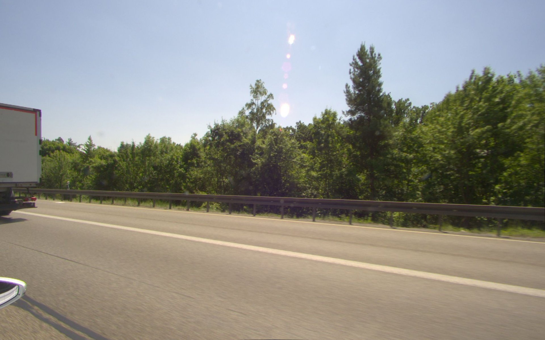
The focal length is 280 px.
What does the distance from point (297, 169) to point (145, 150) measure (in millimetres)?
14984

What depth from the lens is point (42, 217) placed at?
10569mm

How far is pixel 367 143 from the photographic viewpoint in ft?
60.2

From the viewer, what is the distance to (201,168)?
2467 cm

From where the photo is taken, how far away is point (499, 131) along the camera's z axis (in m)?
11.7

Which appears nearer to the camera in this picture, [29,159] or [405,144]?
[29,159]

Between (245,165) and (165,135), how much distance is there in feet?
42.0

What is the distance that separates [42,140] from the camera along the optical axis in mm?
10023

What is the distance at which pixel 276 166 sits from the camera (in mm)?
19871

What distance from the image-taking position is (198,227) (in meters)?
8.42

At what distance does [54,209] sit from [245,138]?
41.9 feet

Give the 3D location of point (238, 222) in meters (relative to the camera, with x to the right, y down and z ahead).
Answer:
(-1.16, 1.53, 9.34)

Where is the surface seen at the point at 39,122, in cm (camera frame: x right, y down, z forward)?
(-836, -183, 996)

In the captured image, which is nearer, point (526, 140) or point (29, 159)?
point (29, 159)

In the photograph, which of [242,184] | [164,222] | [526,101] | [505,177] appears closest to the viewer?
[164,222]

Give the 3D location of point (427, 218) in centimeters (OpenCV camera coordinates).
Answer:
(953, 260, 1721)

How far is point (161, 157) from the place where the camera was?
85.9 feet

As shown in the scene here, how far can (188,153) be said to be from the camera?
89.8 ft

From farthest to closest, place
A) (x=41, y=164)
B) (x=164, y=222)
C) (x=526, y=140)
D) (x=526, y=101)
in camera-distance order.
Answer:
(x=526, y=140) > (x=526, y=101) > (x=41, y=164) > (x=164, y=222)

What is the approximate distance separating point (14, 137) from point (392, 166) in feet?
57.0

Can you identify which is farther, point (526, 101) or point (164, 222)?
point (526, 101)

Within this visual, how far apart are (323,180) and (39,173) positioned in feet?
47.0

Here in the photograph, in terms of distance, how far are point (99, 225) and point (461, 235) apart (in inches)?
411
